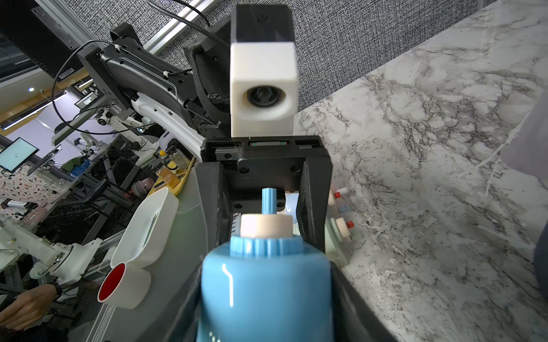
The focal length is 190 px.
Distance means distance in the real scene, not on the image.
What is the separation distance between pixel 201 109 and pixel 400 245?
34.2 centimetres

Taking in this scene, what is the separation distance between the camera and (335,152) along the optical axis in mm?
467

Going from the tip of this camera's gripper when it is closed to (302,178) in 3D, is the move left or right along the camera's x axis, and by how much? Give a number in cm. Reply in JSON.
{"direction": "right", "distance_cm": 2.7}

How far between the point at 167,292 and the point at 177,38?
65.3cm

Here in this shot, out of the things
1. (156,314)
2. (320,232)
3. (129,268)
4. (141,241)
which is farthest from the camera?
(141,241)

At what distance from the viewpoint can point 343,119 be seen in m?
0.53

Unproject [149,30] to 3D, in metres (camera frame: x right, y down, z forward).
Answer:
(-0.342, -0.369, 0.557)

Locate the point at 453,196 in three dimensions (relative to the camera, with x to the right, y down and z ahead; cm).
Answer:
(28.3, 4.3, 29.0)

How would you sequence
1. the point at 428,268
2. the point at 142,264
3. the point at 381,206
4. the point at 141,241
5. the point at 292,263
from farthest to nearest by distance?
the point at 141,241 → the point at 142,264 → the point at 381,206 → the point at 428,268 → the point at 292,263

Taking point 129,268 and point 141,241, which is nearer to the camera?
point 129,268

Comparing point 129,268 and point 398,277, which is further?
point 129,268

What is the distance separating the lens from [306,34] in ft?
1.94

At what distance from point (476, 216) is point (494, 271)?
0.219 feet

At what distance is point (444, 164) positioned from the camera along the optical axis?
323mm

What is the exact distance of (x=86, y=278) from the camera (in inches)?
27.65

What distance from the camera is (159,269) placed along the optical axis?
540 millimetres

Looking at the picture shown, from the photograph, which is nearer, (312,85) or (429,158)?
(429,158)

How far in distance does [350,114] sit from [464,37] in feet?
1.04

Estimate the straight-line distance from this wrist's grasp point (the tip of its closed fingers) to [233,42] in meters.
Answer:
0.11

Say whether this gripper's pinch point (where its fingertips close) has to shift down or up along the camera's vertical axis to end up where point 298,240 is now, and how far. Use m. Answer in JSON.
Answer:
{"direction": "up", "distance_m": 0.020}

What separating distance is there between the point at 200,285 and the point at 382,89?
0.61 metres

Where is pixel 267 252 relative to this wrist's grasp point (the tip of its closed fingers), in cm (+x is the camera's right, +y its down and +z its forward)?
(0.0, -1.7, -1.5)

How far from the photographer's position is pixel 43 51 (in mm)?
585

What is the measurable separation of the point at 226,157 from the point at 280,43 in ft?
0.29

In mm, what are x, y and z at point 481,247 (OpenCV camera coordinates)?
(271, 96, 242)

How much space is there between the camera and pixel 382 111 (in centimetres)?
46.9

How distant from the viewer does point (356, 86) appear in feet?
1.93
